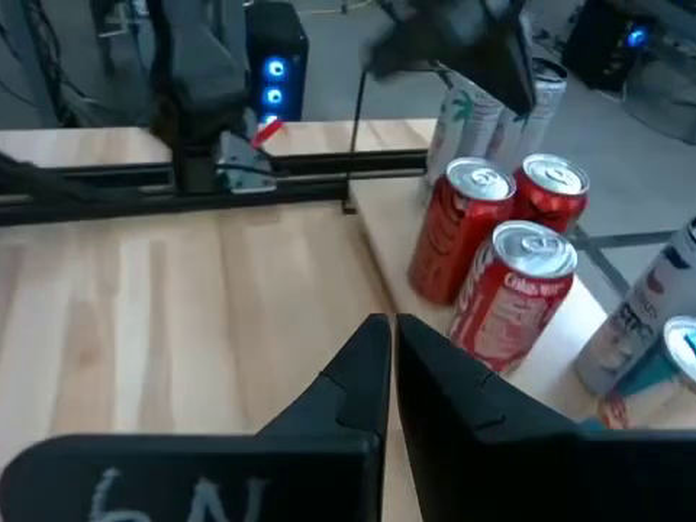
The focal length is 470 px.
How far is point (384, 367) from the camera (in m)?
0.08
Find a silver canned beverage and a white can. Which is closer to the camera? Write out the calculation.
Silver canned beverage: pixel (695, 383), depth ~ 23.9 cm
White can: pixel (469, 115), depth ~ 43.7 cm
Depths: 23.9 < 43.7
Closer to the camera: silver canned beverage
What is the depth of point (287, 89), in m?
1.90
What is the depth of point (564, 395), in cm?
37.9
